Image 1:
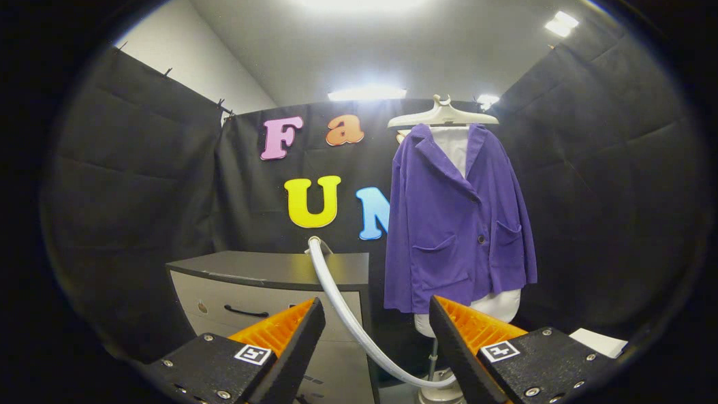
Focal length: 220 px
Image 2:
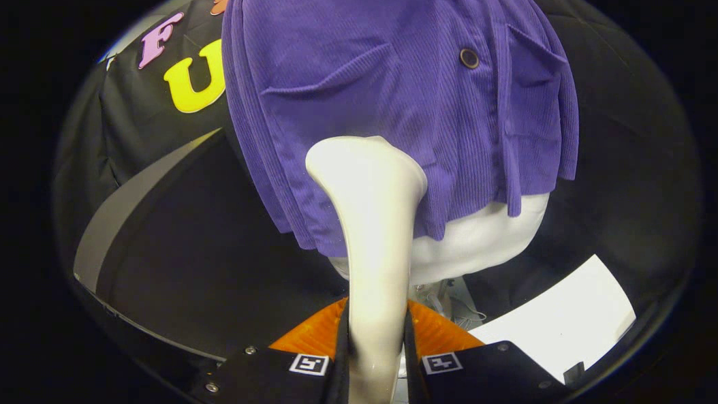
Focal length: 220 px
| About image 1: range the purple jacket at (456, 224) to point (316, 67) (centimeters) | 263.0 |
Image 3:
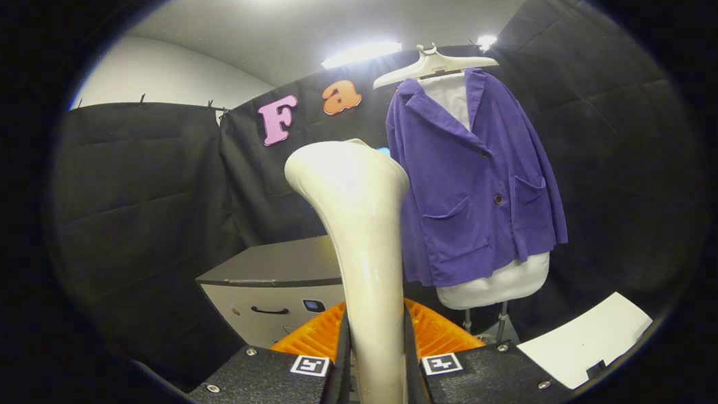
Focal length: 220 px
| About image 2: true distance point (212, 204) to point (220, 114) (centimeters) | 61.7 |
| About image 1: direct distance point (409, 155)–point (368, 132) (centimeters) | 72.3 |
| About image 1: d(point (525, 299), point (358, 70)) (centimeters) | 300.6 |
